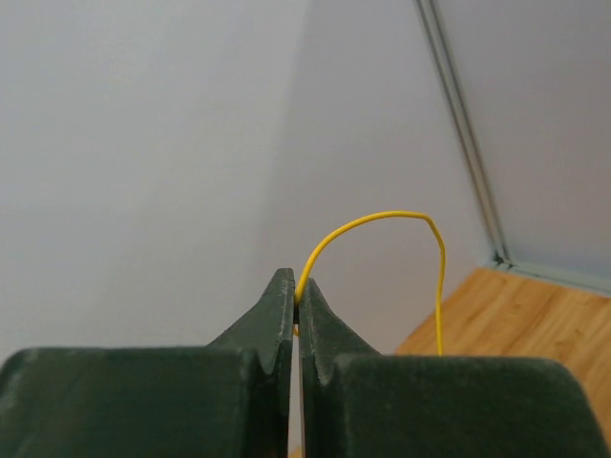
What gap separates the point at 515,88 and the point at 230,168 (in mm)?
545

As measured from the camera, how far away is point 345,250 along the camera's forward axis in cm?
78.0

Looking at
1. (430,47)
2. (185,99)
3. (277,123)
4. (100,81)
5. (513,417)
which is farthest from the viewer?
(430,47)

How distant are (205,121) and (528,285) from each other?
0.732 m

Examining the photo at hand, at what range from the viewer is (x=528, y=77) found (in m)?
0.736

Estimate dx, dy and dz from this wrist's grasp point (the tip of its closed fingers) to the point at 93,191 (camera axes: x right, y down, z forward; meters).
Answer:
(-0.278, -0.070, 0.388)

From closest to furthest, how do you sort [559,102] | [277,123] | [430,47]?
[277,123] → [559,102] → [430,47]

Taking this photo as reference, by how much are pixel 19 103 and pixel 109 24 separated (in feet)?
0.481

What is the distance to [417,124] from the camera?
2.710 ft

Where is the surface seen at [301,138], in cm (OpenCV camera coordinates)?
(-0.8, -15.0, 69.1)

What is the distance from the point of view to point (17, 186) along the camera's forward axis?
0.492 m

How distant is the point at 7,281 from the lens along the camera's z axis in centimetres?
50.2

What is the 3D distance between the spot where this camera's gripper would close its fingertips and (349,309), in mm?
635

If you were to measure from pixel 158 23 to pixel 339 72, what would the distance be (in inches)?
11.88

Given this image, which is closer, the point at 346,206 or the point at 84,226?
the point at 84,226

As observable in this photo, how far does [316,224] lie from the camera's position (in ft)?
2.414

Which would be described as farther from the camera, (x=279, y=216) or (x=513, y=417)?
(x=279, y=216)

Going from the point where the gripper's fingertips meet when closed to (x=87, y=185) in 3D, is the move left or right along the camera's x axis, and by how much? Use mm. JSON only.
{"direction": "left", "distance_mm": 283}

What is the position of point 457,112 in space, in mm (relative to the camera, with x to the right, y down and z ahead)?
(319, -245, 870)

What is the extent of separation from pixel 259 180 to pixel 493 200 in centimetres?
58.1

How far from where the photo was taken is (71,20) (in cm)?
49.2

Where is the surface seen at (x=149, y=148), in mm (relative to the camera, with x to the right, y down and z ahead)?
(-216, -111, 565)

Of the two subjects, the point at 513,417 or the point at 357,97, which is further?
the point at 357,97

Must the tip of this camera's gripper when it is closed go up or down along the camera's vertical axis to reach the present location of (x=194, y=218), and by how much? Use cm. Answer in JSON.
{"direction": "up", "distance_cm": 3.5}

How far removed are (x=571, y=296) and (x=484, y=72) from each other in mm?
467

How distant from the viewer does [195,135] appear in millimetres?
596

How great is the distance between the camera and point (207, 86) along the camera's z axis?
595 millimetres
